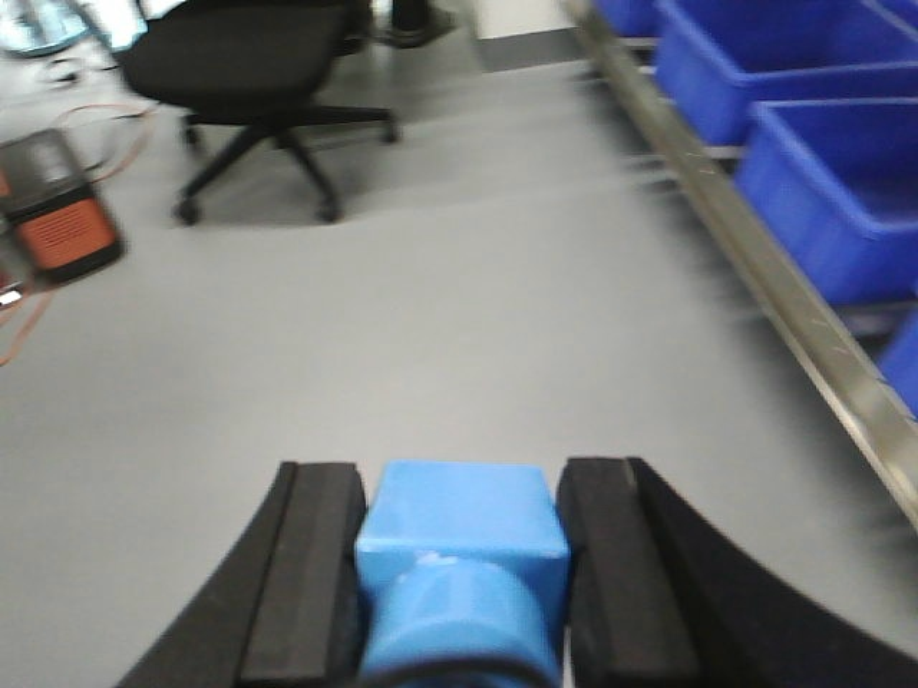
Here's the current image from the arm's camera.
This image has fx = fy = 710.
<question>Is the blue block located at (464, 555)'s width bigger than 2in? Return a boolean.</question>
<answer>false</answer>
